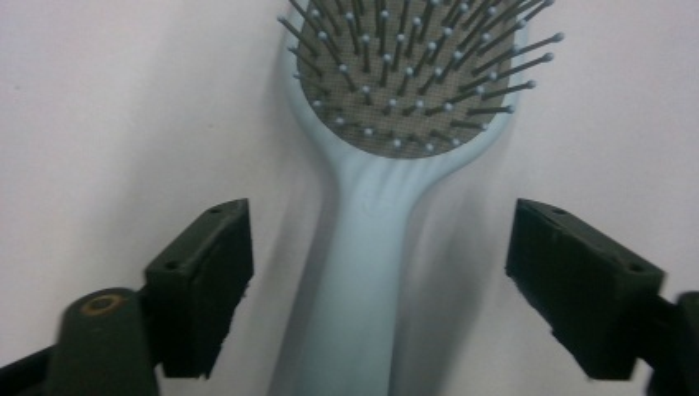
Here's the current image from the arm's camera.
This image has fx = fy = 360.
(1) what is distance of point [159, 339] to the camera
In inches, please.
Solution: 2.5 inches.
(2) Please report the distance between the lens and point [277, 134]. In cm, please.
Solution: 12.2 centimeters.
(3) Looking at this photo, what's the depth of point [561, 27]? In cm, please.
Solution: 12.6 centimeters.
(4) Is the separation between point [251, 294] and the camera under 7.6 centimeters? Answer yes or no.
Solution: No.
